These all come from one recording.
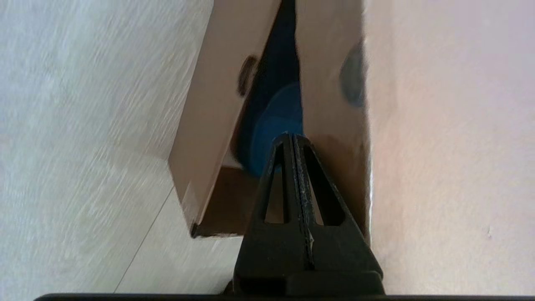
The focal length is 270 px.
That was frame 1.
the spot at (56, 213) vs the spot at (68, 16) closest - the spot at (68, 16)
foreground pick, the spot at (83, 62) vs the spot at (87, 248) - the spot at (83, 62)
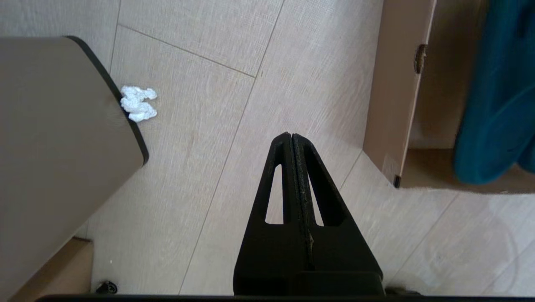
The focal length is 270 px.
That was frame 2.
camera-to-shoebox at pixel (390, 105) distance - 0.344 m
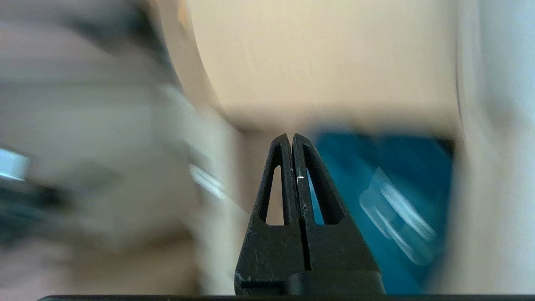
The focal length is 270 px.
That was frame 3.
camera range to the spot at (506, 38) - 0.213 m
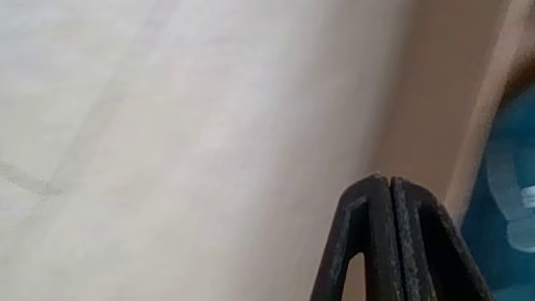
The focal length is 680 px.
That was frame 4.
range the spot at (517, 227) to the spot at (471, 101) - 0.117 m
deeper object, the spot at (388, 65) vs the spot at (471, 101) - the spot at (388, 65)
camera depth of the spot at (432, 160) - 0.334 m
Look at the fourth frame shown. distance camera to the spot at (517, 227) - 0.381 m
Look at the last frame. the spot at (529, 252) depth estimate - 0.375 m
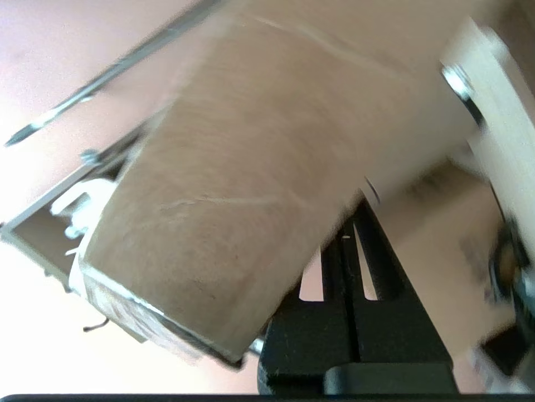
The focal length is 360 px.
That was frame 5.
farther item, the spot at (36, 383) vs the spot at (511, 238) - the spot at (36, 383)
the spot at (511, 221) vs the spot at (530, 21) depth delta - 0.472 m
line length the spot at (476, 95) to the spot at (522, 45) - 0.315 m
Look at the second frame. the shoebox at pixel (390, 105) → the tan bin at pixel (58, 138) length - 0.386 m
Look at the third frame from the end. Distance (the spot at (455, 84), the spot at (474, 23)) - 0.050 m
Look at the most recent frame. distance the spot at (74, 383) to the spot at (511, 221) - 1.293 m
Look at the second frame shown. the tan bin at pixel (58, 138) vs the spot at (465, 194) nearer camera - the tan bin at pixel (58, 138)
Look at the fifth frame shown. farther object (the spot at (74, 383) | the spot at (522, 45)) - the spot at (74, 383)
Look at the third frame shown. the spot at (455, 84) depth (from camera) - 0.242 m
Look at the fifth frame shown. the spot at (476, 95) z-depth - 0.657 m
